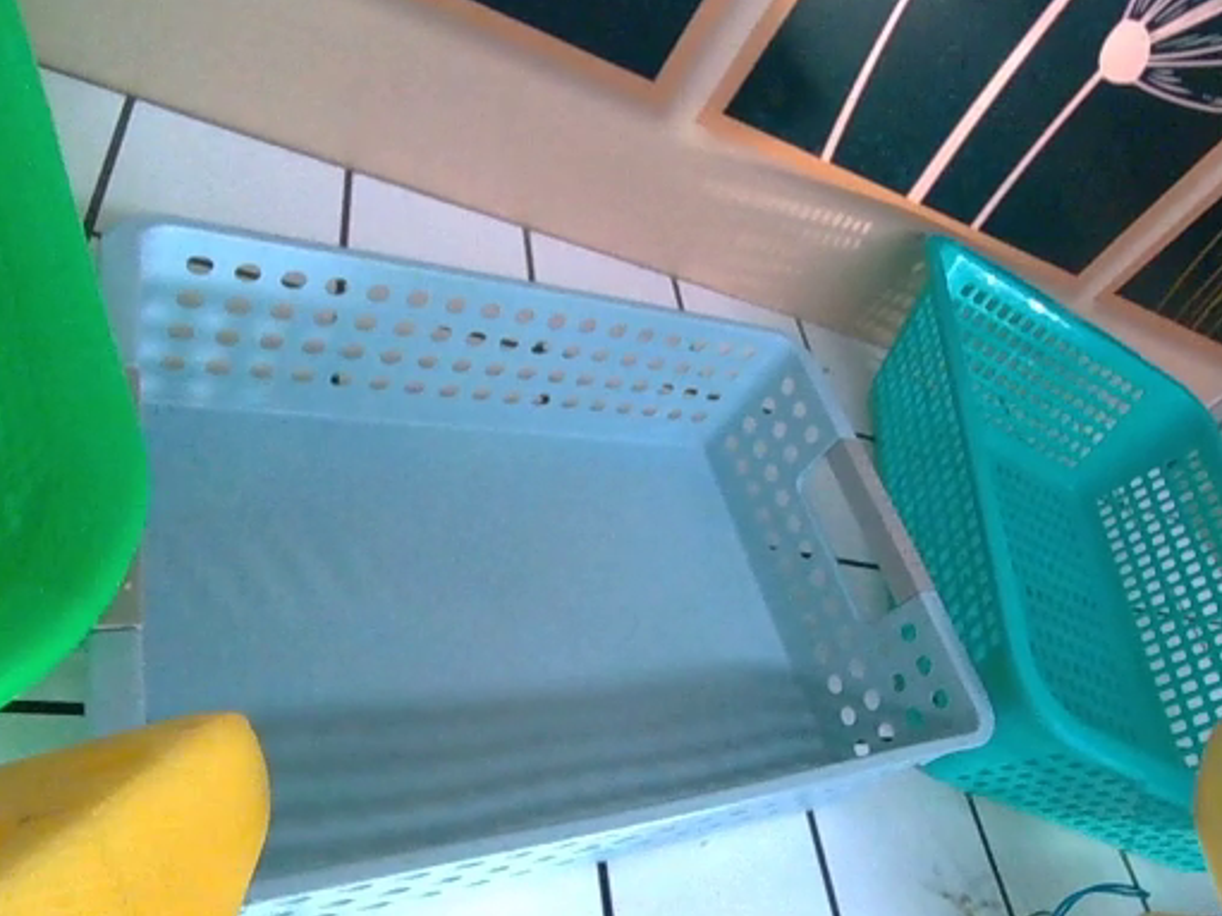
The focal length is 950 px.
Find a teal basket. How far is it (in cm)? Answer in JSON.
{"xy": [1072, 498], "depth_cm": 68.5}
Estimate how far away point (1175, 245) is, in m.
0.67
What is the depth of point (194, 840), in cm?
8.3
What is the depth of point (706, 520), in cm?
46.5
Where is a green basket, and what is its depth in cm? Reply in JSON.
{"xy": [46, 438], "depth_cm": 22.9}
